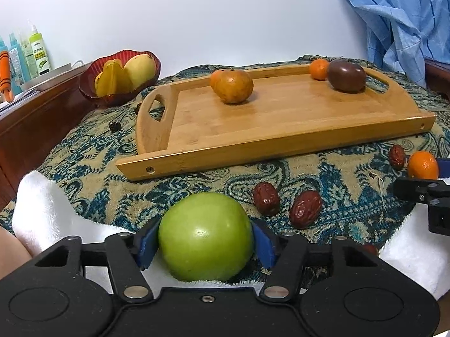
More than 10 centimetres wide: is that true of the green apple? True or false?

False.

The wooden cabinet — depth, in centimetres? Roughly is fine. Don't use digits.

Thirty-four centimetres.

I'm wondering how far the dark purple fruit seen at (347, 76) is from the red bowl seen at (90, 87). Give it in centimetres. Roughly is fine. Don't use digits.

Fifty-six centimetres.

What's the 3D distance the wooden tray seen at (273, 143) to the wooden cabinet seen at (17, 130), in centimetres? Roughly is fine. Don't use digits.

Forty-four centimetres.

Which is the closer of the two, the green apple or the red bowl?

The green apple.

